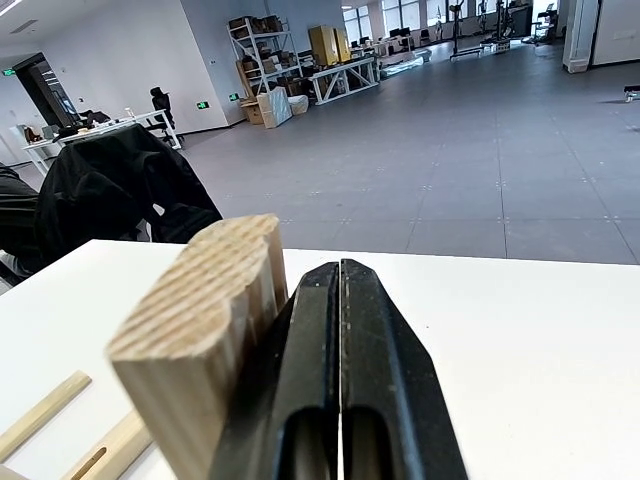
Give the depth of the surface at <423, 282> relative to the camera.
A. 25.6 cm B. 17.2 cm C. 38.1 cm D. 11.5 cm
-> C.
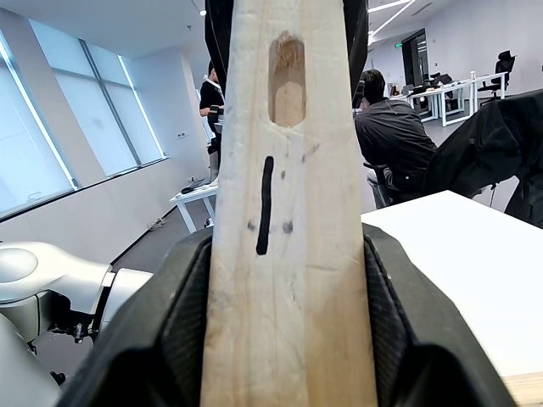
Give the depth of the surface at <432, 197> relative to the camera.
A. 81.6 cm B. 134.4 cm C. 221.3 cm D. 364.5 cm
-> A.
